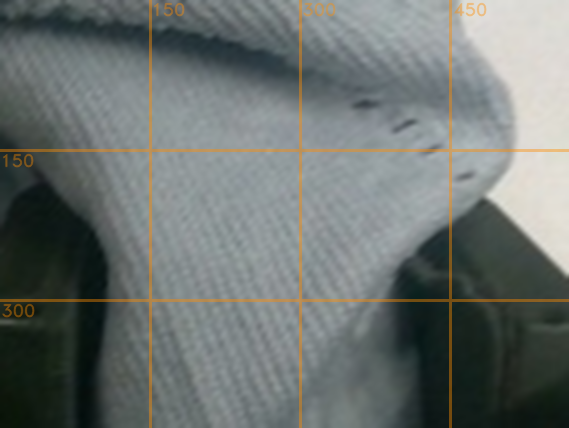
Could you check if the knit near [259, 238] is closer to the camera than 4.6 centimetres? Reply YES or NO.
NO
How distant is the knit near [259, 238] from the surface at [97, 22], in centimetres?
2.7
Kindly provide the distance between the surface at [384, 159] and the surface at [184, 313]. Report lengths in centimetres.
2.6
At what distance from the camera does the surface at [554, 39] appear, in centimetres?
31.8
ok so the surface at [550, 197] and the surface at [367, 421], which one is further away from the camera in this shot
surface at [550, 197]
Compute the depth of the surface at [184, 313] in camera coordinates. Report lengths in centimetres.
8.2
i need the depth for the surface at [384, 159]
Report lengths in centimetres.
9.3
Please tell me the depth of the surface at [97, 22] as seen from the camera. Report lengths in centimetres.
8.8
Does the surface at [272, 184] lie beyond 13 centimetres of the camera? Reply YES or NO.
NO
